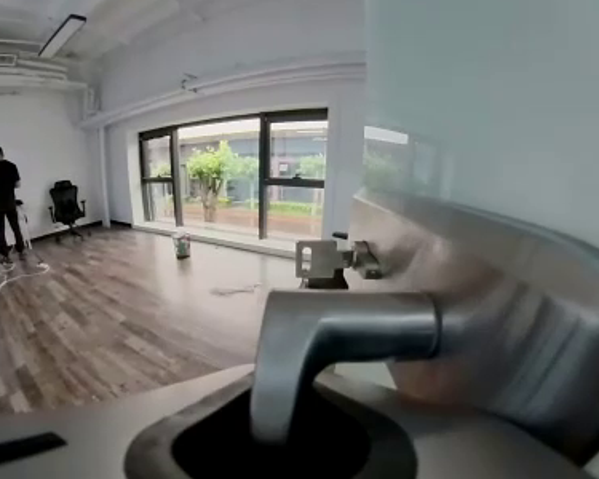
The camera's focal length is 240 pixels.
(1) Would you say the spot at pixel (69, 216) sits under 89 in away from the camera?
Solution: No.
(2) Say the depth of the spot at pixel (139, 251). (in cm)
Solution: Around 281.2 cm.
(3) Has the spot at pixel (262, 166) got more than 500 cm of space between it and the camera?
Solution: No.
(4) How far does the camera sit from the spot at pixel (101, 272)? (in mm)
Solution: Around 2126 mm.
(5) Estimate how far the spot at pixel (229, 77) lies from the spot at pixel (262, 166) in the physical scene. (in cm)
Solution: Around 116.0 cm.
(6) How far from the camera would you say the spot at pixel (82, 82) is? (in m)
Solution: Around 2.953 m.
